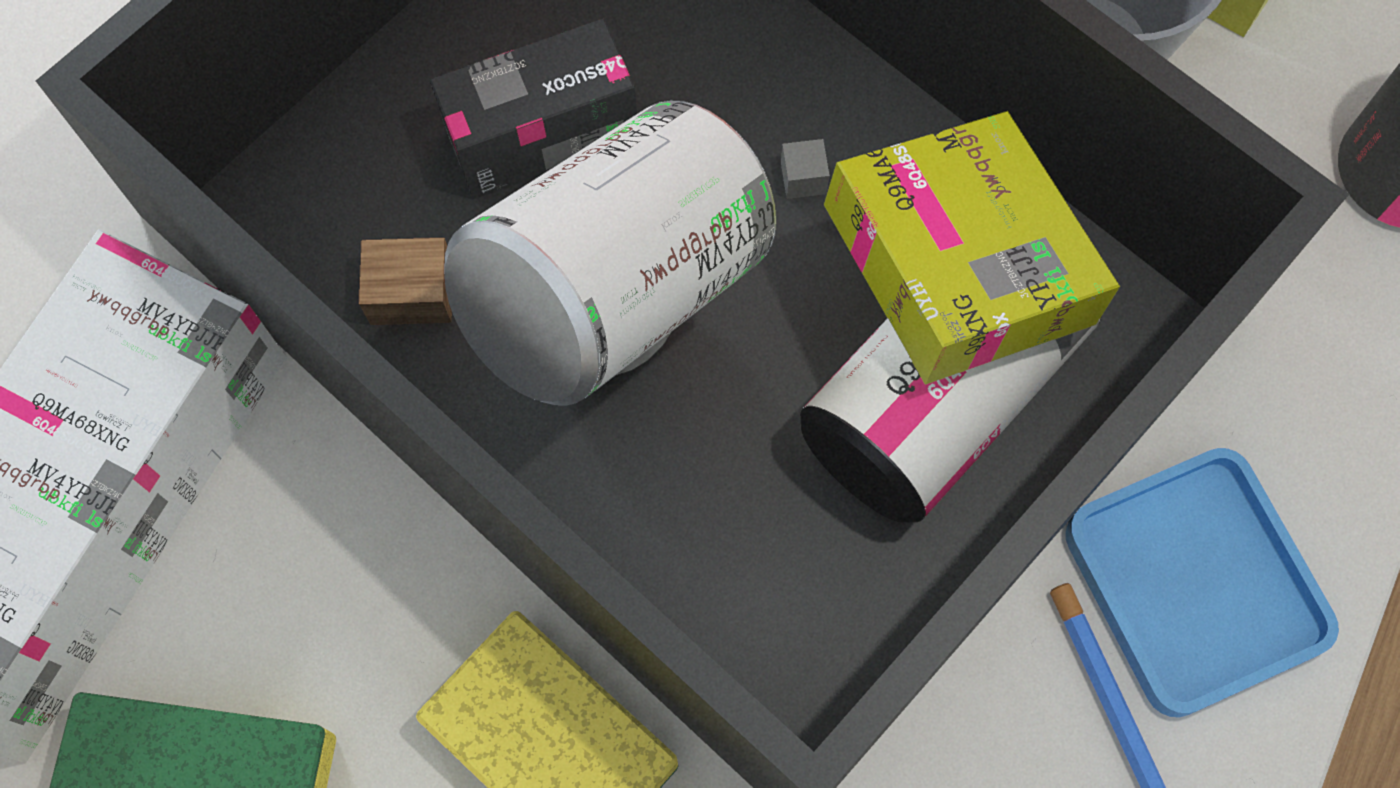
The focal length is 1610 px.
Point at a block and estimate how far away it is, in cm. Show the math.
Pixel: (404, 281)
Endpoints: (403, 239), (406, 323)
Span in pixels = sqrt((406 - 403)^2 + (323 - 239)^2) = 84 px
Physical span ≈ 3.6 cm
Distance from the camera = focal length * physical span / span in pixels = 1610 * 3.6 / 84 = 69.0 cm
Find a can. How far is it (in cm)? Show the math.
Pixel: (609, 251)
Endpoints: (471, 347), (755, 157)
Span in pixels = sqrt((755 - 471)^2 + (347 - 157)^2) = 342 px
Physical span ≈ 12.6 cm
Distance from the camera = focal length * physical span / span in pixels = 1610 * 12.6 / 342 = 59.3 cm
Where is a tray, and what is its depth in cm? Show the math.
Pixel: (1200, 582)
Endpoints: (1147, 477), (1255, 683)
Span in pixels = sqrt((1255 - 1147)^2 + (683 - 477)^2) = 233 px
Physical span ≈ 9.3 cm
Distance from the camera = focal length * physical span / span in pixels = 1610 * 9.3 / 233 = 64.3 cm
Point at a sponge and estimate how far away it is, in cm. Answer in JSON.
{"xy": [540, 719], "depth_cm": 63.1}
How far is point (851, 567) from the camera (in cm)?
67.3
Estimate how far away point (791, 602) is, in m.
0.668
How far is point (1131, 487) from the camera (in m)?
0.673
